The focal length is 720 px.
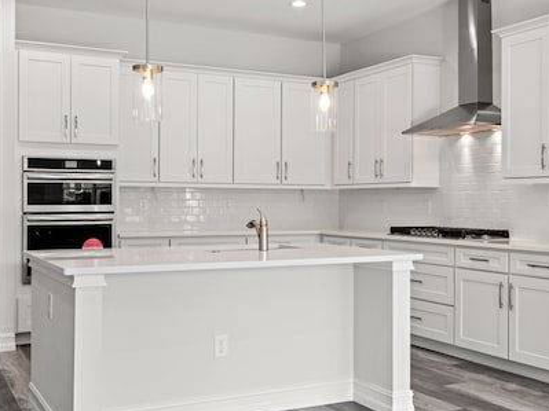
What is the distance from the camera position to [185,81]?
6.56 meters

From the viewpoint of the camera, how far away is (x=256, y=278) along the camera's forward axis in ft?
12.5

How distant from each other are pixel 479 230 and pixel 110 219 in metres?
2.93

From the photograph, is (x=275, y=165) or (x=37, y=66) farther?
(x=275, y=165)

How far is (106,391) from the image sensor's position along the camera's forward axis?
3.47 metres

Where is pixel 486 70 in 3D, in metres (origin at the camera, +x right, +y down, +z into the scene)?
(1.65, -1.05, 5.58)

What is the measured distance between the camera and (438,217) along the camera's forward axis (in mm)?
6211

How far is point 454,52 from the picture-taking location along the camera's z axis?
5974 mm

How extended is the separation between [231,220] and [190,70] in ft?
5.06

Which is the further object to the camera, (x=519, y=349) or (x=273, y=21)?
(x=273, y=21)

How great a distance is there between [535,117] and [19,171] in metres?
3.82

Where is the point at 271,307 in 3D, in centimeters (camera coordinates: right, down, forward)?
(-1, 55, 386)

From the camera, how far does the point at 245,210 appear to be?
7241 mm

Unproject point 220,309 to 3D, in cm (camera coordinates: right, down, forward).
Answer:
(-28, 54, 373)

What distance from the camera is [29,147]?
18.5ft

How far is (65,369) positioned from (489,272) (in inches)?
115

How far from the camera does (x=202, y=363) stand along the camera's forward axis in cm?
369

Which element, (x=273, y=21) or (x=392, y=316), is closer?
(x=392, y=316)

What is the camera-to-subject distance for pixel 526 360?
458 centimetres

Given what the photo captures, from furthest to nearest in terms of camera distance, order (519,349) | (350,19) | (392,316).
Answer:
1. (350,19)
2. (519,349)
3. (392,316)

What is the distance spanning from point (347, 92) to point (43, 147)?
2887 mm

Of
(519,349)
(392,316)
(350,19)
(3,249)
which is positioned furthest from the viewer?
(350,19)

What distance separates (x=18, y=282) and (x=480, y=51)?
13.2 ft
